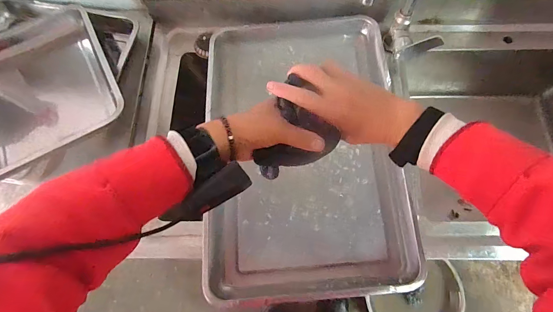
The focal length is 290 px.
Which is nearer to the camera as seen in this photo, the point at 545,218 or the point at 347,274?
the point at 545,218

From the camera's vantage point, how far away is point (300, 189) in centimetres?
60.1

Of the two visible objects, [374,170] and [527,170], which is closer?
[527,170]

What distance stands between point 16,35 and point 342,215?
0.875 meters

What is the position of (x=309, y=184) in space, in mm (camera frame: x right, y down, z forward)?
(70, 58, 600)

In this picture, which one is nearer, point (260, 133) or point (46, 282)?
point (46, 282)

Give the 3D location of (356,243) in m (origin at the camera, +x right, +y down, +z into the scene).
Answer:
(0.156, 0.167, 0.559)

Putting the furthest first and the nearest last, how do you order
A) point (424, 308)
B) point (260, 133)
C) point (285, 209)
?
point (424, 308) → point (285, 209) → point (260, 133)

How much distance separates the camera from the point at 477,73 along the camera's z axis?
858 mm

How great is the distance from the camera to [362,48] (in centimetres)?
67.8

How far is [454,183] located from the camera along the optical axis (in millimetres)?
283

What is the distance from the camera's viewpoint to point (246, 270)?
22.26 inches

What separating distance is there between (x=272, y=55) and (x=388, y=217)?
0.445 m

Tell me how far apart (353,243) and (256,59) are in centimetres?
46.0

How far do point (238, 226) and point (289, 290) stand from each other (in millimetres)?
156

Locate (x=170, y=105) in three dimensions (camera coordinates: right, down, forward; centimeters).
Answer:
(-24.3, -12.0, 71.1)

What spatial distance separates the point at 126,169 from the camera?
29.7 cm

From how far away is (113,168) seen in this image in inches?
11.38

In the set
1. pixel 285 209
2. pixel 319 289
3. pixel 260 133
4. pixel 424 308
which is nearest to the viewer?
pixel 260 133

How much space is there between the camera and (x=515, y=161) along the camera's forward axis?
0.792 ft

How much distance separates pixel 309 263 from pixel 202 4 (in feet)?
2.087

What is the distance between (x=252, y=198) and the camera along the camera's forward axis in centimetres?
61.0

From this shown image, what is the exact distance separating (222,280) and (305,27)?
0.580 metres
